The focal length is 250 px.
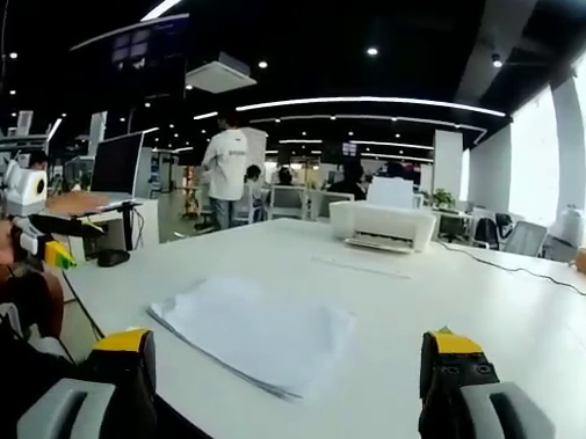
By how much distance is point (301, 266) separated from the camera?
2.097 feet

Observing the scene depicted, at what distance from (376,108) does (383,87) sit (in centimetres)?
106.3

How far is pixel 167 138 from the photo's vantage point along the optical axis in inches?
199.03

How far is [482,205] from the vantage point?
4.370 m

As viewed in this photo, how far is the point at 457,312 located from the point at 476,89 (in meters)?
4.215

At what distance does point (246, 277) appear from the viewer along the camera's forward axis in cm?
53.9

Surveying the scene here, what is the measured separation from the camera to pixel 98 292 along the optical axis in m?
0.353

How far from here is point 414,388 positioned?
0.213m

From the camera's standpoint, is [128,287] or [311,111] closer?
[128,287]

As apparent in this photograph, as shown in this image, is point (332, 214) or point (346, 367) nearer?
point (346, 367)

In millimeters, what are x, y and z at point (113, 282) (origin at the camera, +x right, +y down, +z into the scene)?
(-385, 133, 408)

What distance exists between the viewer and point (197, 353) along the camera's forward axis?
0.871ft

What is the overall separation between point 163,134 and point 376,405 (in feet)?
20.429

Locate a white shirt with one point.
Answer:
(223,169)

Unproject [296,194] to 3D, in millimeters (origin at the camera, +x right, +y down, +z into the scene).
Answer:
(42, -306, 2920)

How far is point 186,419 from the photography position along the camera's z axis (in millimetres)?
159

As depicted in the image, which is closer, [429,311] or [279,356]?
[279,356]

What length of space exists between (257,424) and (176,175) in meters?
5.760
